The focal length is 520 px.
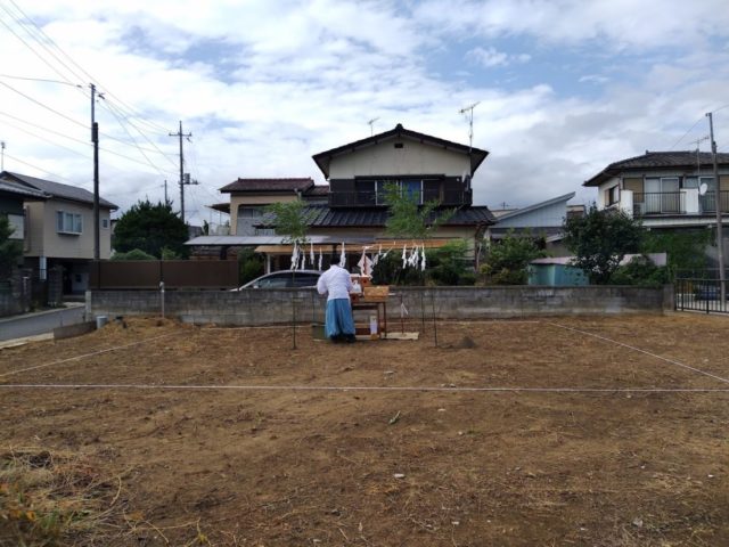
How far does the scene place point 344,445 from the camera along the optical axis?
3.81 m

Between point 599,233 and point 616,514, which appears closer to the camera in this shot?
point 616,514

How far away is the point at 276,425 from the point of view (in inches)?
170

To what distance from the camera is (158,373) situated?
682 centimetres

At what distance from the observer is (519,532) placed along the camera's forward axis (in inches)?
101

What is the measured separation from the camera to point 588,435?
3.94 m

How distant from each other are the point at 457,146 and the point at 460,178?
1242 mm

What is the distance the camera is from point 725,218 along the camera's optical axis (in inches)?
806

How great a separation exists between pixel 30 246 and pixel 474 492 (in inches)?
1055

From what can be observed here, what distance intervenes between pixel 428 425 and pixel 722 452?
2050 mm

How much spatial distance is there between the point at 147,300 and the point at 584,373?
9.89 meters

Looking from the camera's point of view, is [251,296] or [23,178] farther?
[23,178]

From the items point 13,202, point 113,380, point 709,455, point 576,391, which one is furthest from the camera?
point 13,202

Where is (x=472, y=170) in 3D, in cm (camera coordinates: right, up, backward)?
(455, 435, -2191)

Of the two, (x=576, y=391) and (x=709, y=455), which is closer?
(x=709, y=455)

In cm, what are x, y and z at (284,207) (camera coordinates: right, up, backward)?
(-238, 194, -1538)

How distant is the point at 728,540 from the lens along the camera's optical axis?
8.13 feet

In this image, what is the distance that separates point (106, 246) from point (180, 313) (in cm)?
1980

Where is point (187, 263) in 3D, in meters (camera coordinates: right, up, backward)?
(-4.35, 0.24, -12.73)

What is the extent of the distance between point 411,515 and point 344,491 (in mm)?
467

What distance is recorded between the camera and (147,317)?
39.9 ft

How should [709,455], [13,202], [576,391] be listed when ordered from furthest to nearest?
[13,202]
[576,391]
[709,455]

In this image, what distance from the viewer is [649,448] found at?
3.67 metres
